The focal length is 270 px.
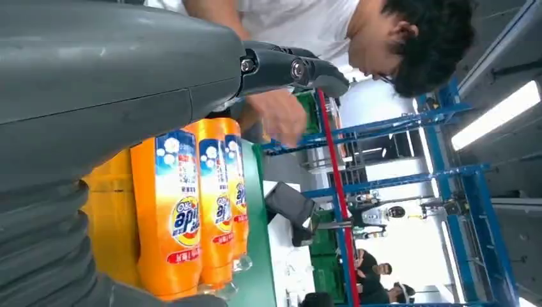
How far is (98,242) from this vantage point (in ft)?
1.017

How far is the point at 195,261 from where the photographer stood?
376 millimetres

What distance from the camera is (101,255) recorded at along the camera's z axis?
311 mm

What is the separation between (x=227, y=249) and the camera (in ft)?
1.500

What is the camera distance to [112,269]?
1.054ft

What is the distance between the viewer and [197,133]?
0.444 metres

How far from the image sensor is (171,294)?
0.350 m

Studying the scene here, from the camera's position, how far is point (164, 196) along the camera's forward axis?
35.5 centimetres
